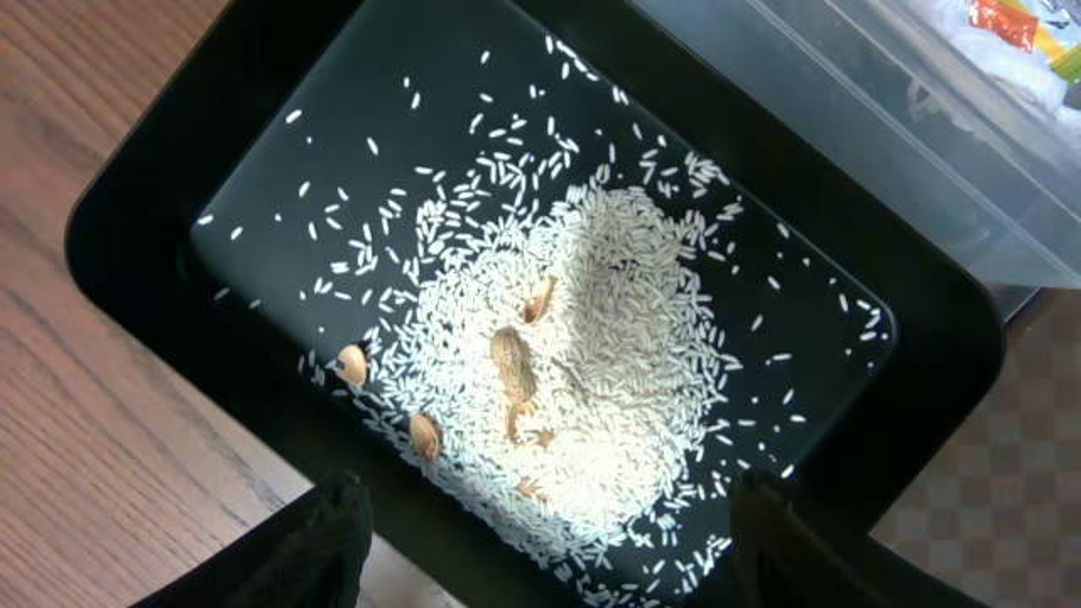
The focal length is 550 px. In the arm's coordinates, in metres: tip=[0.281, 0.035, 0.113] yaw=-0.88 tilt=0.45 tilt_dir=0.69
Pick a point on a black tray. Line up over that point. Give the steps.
Black tray: pixel (174, 161)
Spot straight below the gripper: (540, 390)
Gap right in the picture ≈ -0.131 m
Gap up in the picture ≈ 0.083 m
Picture right, in the arm's axes = (cos(yaw), sin(yaw)) = (cos(-0.88), sin(-0.88)) = (0.637, -0.771)
Picture up, in the arm's axes = (-sin(yaw), cos(yaw)) = (0.771, 0.637)
Move = gap right × picture right + gap up × picture up = -0.131 × (0.637, -0.771) + 0.083 × (0.771, 0.637) = (-0.019, 0.154) m
Target = tip + move = (0.281, 0.035) + (-0.019, 0.154) = (0.262, 0.189) m
Distance to move = √((-0.019)² + 0.154²) = 0.155 m
Lined up before the move (within 0.02 m)? 0.155 ≥ 0.02, so no
